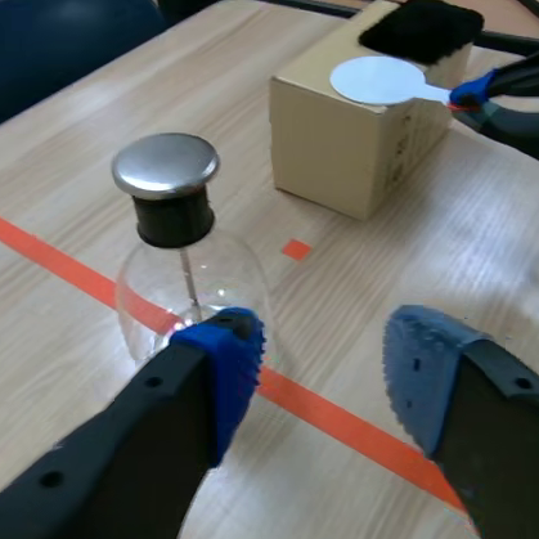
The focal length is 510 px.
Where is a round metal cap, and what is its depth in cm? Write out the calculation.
Location: (164, 166)
Edges: (112, 167), (218, 167)
Span in the image = 218 - 112 = 106 px
Real span ≈ 4.8 cm
Depth = focal length · real span / span in the image = 510 · 4.8 / 106 = 23.1 cm
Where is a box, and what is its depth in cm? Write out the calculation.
Location: (344, 153)
Edges: (304, 51), (401, 183)
Span in the image = √((401 - 304)² + (183 - 51)²) = 164 px
Real span ≈ 13.6 cm
Depth = focal length · real span / span in the image = 510 · 13.6 / 164 = 42.3 cm
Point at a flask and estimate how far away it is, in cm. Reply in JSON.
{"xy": [189, 269], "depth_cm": 26.1}
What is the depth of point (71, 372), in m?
0.34
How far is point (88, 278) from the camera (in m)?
0.40
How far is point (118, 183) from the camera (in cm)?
22.6
